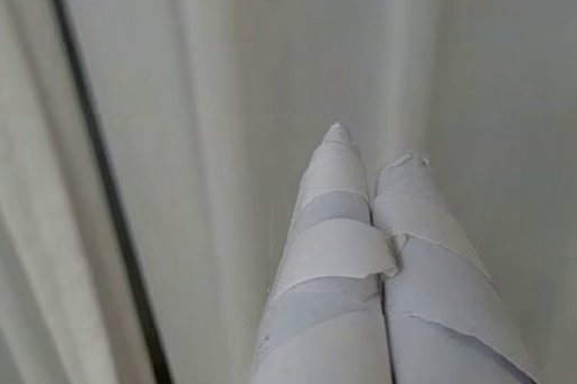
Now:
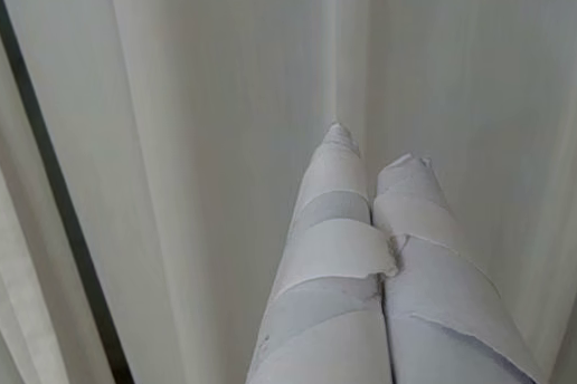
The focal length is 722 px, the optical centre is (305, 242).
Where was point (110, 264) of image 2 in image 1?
[157, 269]
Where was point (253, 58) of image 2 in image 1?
[312, 64]
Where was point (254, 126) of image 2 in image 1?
[309, 132]
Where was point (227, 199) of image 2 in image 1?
[280, 204]
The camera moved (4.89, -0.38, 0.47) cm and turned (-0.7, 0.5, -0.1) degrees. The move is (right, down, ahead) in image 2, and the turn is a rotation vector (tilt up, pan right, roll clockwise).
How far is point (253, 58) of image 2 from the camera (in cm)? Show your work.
Same point in image 1: (312, 64)
Lens distortion: small
Corrected for the turn = (312, 64) rotated by (0.7, -0.5, 0.1) degrees = (306, 55)
Parallax in x = 306 − 253 = 53 px
Pixels from centre = 306 − 305 = 1 px
Depth = (focal length × move right − pixels from centre × move ahead) / parallax = (722 × 4.89 − 1 × 0.47) / 53 = (3530.58 − 0.47) / 53 = 3530.11 / 53 = 66.6 cm
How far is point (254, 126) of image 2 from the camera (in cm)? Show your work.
Same point in image 1: (309, 132)
Lens distortion: small
Corrected for the turn = (309, 132) rotated by (0.7, -0.5, 0.1) degrees = (303, 123)
Parallax in x = 303 − 254 = 49 px
Pixels from centre = 303 − 305 = -2 px
Depth = (focal length × move right − pixels from centre × move ahead) / parallax = (722 × 4.89 − (-2) × 0.47) / 49 = (3530.58 − (-0.94)) / 49 = 3531.52 / 49 = 72.1 cm
